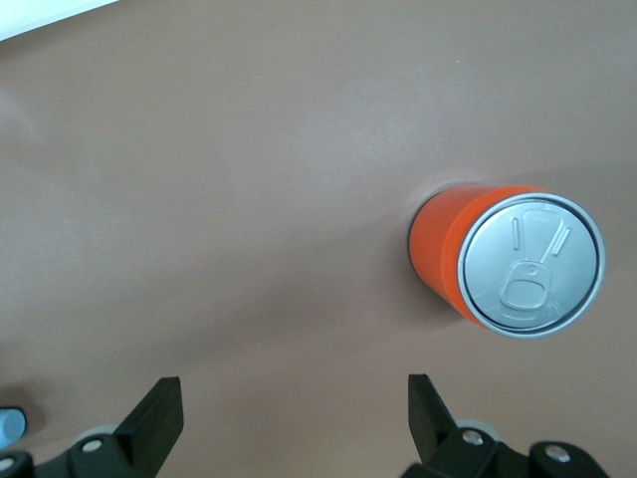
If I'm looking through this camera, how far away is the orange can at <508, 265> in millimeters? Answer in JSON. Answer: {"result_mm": 432}
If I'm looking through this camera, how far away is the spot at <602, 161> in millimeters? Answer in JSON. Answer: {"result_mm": 609}
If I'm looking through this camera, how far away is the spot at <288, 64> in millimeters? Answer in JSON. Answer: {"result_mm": 591}
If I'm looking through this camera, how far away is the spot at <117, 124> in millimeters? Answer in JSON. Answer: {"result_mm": 606}
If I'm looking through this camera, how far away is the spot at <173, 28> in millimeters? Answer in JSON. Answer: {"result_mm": 584}
